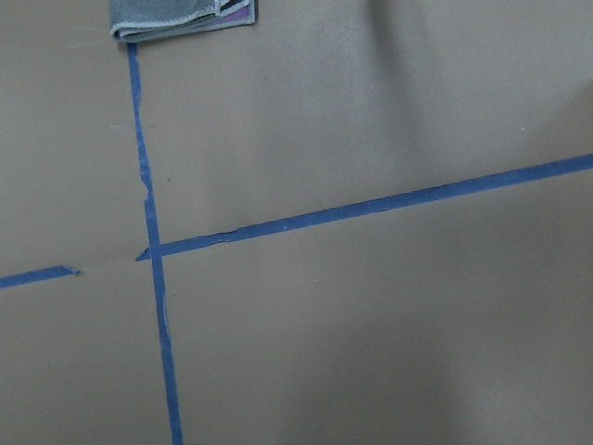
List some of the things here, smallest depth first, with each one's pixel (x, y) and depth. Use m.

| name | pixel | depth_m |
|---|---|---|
| blue tape | [531, 173] | 0.301 |
| blue tape | [151, 219] | 0.364 |
| blue tape | [55, 272] | 0.380 |

